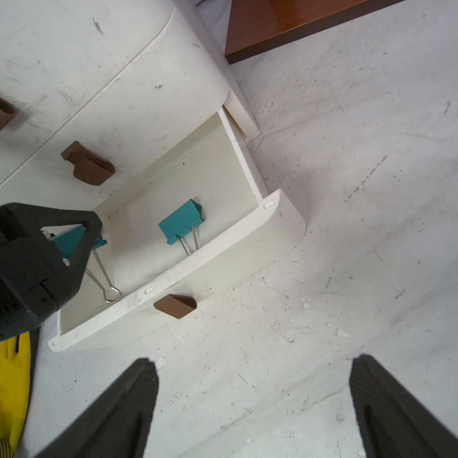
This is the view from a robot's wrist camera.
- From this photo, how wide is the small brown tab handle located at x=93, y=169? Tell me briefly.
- The small brown tab handle located at x=93, y=169 measures 0.027 meters across.
